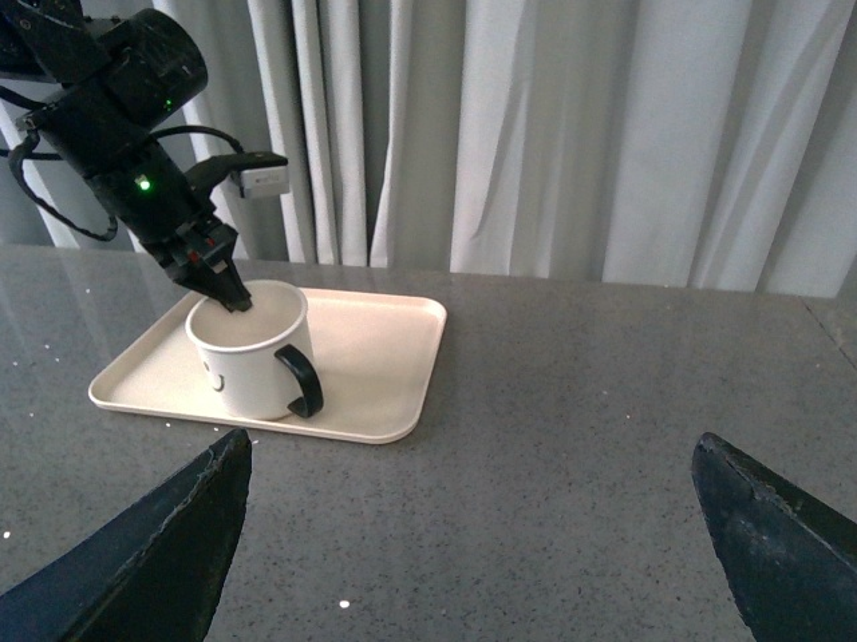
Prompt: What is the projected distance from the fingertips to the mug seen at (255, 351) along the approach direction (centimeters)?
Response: 26.1 cm

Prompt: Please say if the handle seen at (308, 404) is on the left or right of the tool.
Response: left

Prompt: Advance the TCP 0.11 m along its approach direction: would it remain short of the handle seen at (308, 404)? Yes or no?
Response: yes

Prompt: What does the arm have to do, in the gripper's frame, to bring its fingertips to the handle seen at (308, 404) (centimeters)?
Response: left: 10.5 cm, then down: 19.8 cm, then forward: 26.4 cm

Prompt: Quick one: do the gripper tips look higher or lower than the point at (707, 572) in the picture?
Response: higher

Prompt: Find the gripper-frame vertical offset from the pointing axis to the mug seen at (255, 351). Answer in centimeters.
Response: down: 14.6 cm

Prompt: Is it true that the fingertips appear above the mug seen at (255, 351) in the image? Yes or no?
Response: no

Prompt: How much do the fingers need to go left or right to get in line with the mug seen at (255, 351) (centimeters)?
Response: left: 13.9 cm

